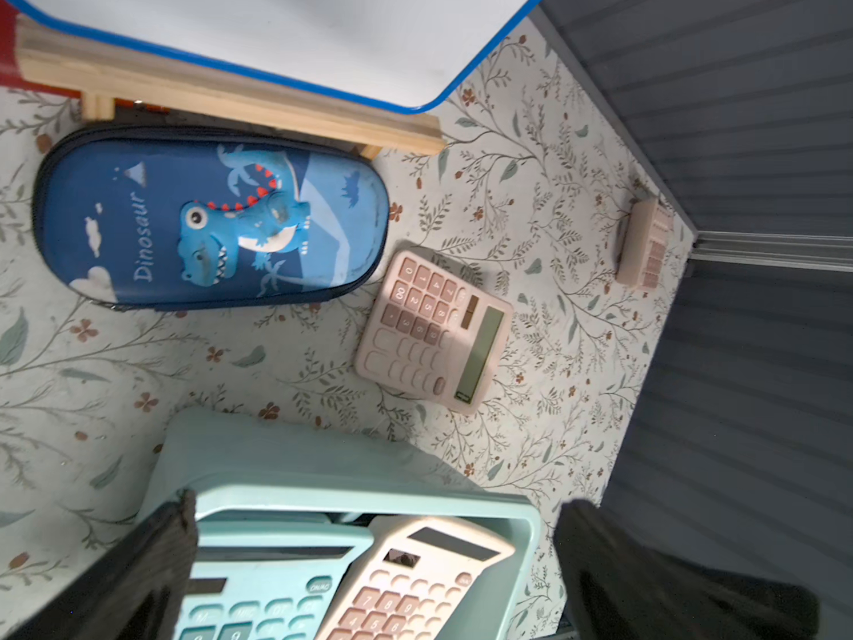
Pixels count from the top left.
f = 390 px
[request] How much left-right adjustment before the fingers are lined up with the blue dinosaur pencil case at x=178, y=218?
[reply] For the blue dinosaur pencil case at x=178, y=218: 118 millimetres left.
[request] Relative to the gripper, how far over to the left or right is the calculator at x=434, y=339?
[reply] Should be 63 millimetres right.
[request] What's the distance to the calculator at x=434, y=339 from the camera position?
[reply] It's 378 millimetres away.
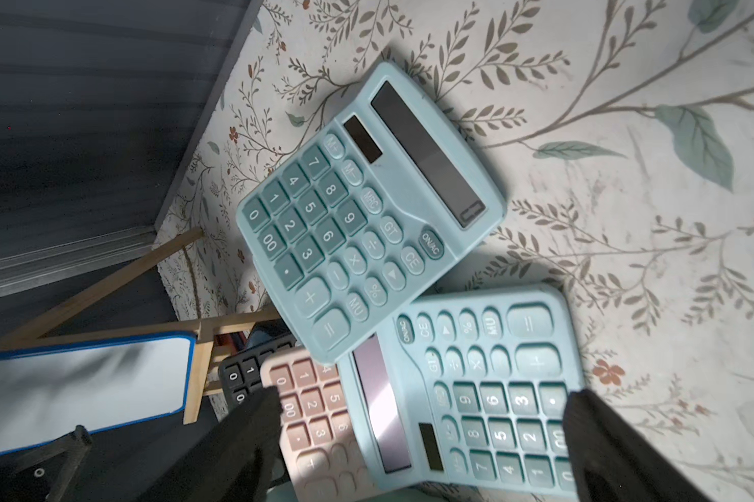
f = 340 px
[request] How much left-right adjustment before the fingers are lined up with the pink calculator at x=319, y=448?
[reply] For the pink calculator at x=319, y=448: 81 millimetres left.
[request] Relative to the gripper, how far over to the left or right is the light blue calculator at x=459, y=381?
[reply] Should be 20 millimetres right.
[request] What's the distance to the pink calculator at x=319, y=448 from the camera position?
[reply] It's 258 millimetres away.
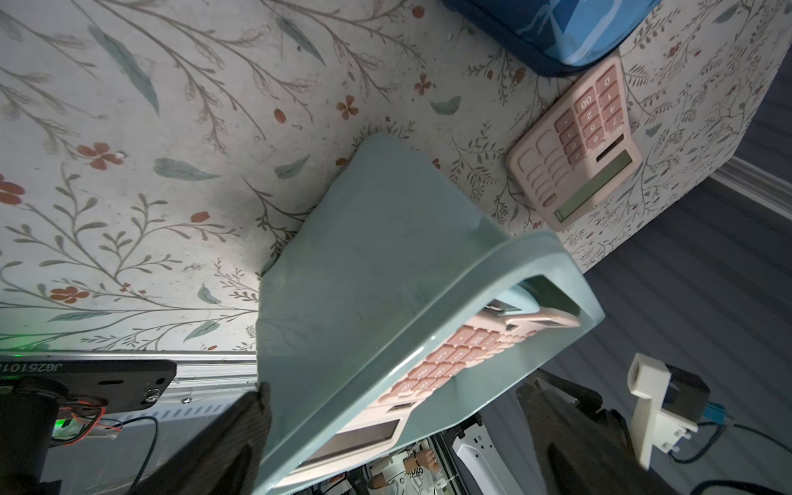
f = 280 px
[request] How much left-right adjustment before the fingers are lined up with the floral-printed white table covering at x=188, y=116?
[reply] For the floral-printed white table covering at x=188, y=116: 110 millimetres left.
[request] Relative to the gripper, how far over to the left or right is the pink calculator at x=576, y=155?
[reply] Should be 188 millimetres right.
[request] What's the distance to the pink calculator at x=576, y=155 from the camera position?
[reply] It's 289 millimetres away.
